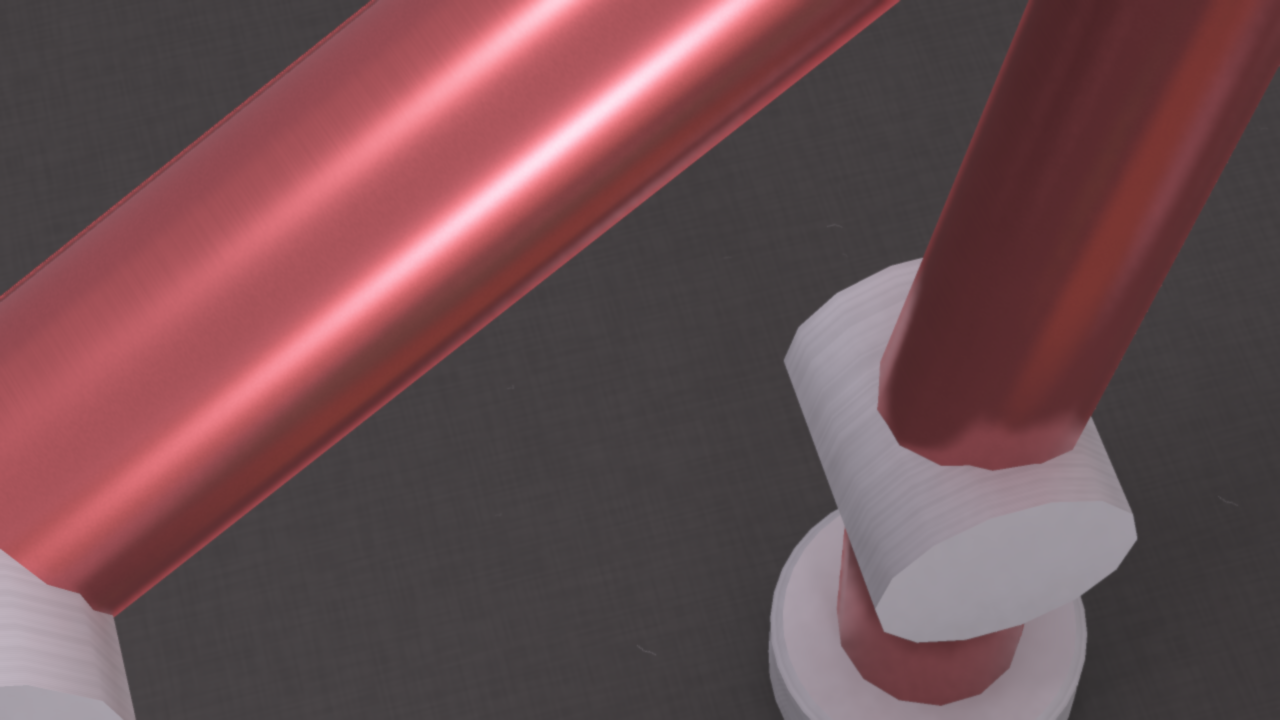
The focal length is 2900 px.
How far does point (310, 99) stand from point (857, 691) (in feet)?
1.54

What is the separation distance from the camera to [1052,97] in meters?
0.69

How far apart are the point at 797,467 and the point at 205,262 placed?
0.53 meters

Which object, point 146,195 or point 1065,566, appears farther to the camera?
point 1065,566

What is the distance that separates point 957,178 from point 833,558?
243 millimetres

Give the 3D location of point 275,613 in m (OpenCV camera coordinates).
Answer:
(-0.127, 0.088, 1.006)

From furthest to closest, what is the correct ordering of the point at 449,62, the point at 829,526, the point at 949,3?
the point at 949,3, the point at 829,526, the point at 449,62

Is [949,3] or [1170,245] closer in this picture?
[1170,245]

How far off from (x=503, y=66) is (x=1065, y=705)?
49.0 cm

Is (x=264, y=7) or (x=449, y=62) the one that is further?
(x=264, y=7)

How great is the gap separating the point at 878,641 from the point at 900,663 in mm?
11

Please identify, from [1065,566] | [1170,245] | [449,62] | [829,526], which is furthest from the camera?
[829,526]

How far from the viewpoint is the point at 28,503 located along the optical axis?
1.731 feet

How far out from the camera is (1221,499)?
1.02m

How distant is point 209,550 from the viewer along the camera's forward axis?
1019 mm

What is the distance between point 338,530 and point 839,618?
18.6cm

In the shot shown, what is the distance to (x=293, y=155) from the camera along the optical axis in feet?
1.72

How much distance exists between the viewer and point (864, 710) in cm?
94.6

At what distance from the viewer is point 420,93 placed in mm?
521

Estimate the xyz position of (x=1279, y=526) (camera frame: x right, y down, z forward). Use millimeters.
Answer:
(225, 58, 1017)

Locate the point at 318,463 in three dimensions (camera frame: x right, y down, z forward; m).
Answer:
(-0.115, 0.037, 1.036)

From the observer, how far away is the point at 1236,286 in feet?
3.50

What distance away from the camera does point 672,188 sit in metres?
1.09
